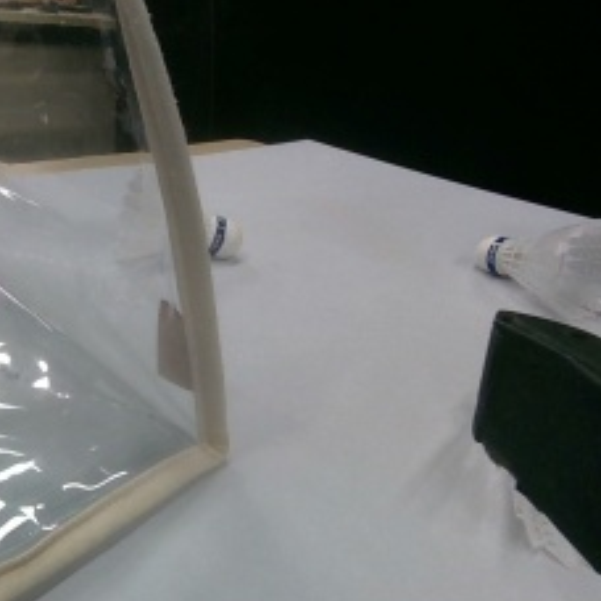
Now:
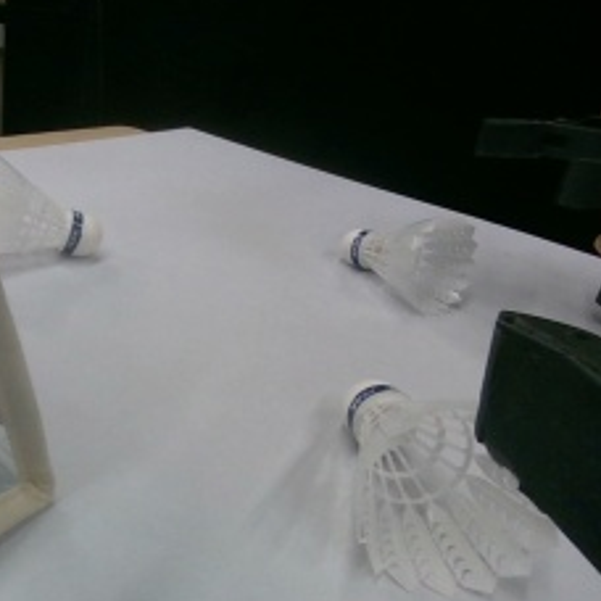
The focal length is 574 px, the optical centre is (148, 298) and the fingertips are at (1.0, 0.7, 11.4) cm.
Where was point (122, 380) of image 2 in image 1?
[274, 367]
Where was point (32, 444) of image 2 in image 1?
[216, 408]
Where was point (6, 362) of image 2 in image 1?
[205, 333]
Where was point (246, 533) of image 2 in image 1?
[402, 502]
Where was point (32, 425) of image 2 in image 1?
[218, 391]
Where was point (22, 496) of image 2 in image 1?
[201, 454]
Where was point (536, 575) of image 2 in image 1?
out of view
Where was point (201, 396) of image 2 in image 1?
[348, 384]
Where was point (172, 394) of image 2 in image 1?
[321, 380]
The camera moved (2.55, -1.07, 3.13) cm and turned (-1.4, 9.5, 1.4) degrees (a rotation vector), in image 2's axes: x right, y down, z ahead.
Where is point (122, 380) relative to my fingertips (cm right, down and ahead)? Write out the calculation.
Match in image 1: (274, 367)
Lens distortion: small
With the camera's turn undone = (274, 367) rotated by (1.4, -9.5, -1.4) degrees = (178, 350)
Disparity in x = 178 - 122 = 56 px
Pixels from centre = 178 - 148 = 30 px
Depth = (focal length * move right - pixels from centre * move ahead) / disparity = (574 * 2.55 - 30 * 3.13) / 56 = (1463.7 - 93.9) / 56 = 1369.8 / 56 = 24.5 cm
Right of the camera = (x - centre x) * depth / focal length = (122 - 148) * 24.5 / 574 = -1.1 cm
Down from the camera = (y - centre y) * depth / focal length = (380 - 298) * 24.5 / 574 = 3.5 cm
From the fingertips = (right, down, depth) - fingertips = (-1.1, 3.5, 24.5) - (1.0, 0.7, 11.4) = (-2.1, 2.8, 13.1) cm
Between the fingers? no
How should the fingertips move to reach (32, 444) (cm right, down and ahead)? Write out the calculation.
Match in image 1: (216, 408)
Lens distortion: small
With the camera's turn undone = (216, 408) rotated by (1.4, -9.5, -1.4) degrees = (123, 392)
Disparity in x = 123 - 32 = 91 px
Pixels from centre = 123 - 148 = -25 px
Depth = (focal length * move right - pixels from centre * move ahead) / disparity = (574 * 2.55 - (-25) * 3.13) / 91 = (1463.7 - (-78.25)) / 91 = 1541.95 / 91 = 16.9 cm
Right of the camera = (x - centre x) * depth / focal length = (32 - 148) * 16.9 / 574 = -3.4 cm
Down from the camera = (y - centre y) * depth / focal length = (444 - 298) * 16.9 / 574 = 4.3 cm
From the fingertips = (right, down, depth) - fingertips = (-3.4, 4.3, 16.9) - (1.0, 0.7, 11.4) = (-4.4, 3.6, 5.5) cm
Between the fingers? no
